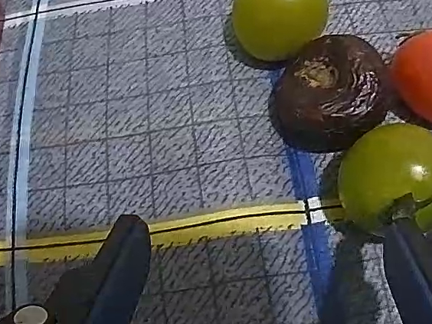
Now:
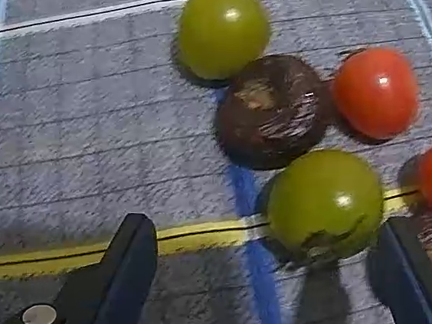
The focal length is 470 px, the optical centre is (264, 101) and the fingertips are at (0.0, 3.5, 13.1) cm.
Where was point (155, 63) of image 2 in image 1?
[208, 44]
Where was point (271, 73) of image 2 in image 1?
[331, 53]
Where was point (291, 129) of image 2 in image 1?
[353, 107]
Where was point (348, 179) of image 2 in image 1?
[424, 153]
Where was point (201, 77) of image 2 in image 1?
[257, 58]
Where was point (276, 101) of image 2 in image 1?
[336, 80]
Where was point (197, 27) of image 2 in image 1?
[253, 6]
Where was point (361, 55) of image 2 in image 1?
[420, 37]
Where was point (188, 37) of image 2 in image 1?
[243, 16]
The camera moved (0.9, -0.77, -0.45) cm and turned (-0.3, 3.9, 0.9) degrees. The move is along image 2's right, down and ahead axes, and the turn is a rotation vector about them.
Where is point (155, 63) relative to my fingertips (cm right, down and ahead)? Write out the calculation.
In image 1: (208, 44)
Lens distortion: small
Without the rotation = (208, 44) rotated by (0.3, -3.9, -0.9) degrees = (174, 42)
Disparity in y = 42 - 63 = -21 px
Pixels from centre = 42 - 101 = -59 px
Depth = (focal length × move down - pixels from centre × move ahead) / disparity = (470 × (-0.77) - (-59) × (-0.45)) / (-21) = (-361.9 - 26.55) / (-21) = -388.45 / (-21) = 18.5 cm
Right of the camera = (x - centre x) × depth / focal length = (155 - 264) × 18.5 / 470 = -4.3 cm
Down from the camera = (y - centre y) × depth / focal length = (63 - 101) × 18.5 / 470 = -1.5 cm
From the fingertips = (right, down, depth) - fingertips = (-4.3, -1.5, 18.5) - (0.0, 3.5, 13.1) = (-4.3, -5.0, 5.4) cm
Would the fingertips close on that exact spot? no
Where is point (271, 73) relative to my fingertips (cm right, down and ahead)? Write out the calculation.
In image 1: (331, 53)
Lens distortion: small
Without the rotation = (331, 53) rotated by (0.3, -3.9, -0.9) degrees = (298, 50)
Disparity in x = 298 - 271 = 27 px
Pixels from centre = 298 - 264 = 34 px
Depth = (focal length × move right - pixels from centre × move ahead) / disparity = (470 × 0.9 - 34 × (-0.45)) / 27 = (423 - (-15.3)) / 27 = 438.3 / 27 = 16.2 cm
Right of the camera = (x - centre x) × depth / focal length = (271 - 264) × 16.2 / 470 = 0.2 cm
Down from the camera = (y - centre y) × depth / focal length = (73 - 101) × 16.2 / 470 = -1.0 cm
From the fingertips = (right, down, depth) - fingertips = (0.2, -1.0, 16.2) - (0.0, 3.5, 13.1) = (0.2, -4.5, 3.1) cm
Would the fingertips close on that exact spot? no
